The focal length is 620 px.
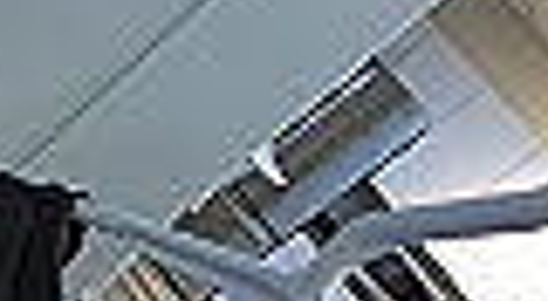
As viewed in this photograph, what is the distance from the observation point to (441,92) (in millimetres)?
3711

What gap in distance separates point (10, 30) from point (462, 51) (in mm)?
3585

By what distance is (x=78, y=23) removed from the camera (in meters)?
0.41

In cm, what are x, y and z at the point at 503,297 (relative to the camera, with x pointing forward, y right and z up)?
(370.2, 130.0, -85.3)

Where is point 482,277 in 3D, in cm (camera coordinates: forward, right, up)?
(371.0, 118.8, -73.7)

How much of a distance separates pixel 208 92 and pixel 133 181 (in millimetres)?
77

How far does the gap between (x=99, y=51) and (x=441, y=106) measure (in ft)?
11.38

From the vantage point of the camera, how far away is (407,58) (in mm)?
3736

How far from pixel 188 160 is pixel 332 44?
11.7cm

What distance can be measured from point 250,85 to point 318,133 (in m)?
2.98

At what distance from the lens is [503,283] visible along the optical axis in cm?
370.5

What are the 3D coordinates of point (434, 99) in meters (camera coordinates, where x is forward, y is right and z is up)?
(3.711, 0.903, 0.288)

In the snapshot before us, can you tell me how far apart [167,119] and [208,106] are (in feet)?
0.09

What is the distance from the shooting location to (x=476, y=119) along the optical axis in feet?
12.10

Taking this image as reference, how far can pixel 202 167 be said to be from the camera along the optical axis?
0.40 m

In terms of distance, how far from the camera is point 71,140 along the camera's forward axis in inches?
15.89

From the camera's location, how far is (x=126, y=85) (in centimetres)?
40.1

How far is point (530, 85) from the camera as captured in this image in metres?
3.71
